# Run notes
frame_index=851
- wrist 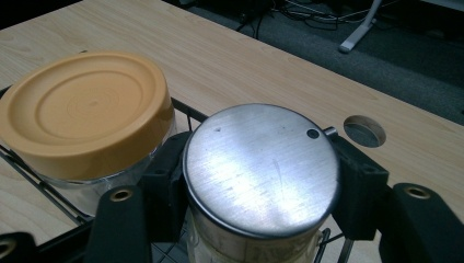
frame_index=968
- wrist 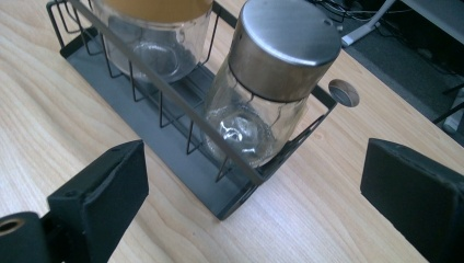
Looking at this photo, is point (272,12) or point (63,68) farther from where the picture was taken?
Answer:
point (63,68)
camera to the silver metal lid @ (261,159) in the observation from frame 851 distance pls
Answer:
69 millimeters
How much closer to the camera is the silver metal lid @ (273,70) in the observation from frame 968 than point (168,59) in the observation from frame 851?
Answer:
256 millimeters
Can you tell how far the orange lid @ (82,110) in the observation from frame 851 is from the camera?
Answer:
122 millimeters
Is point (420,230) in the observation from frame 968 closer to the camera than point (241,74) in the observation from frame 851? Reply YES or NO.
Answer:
YES
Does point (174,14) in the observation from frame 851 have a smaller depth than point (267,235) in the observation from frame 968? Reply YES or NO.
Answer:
NO
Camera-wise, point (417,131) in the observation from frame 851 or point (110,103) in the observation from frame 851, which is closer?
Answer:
point (110,103) in the observation from frame 851
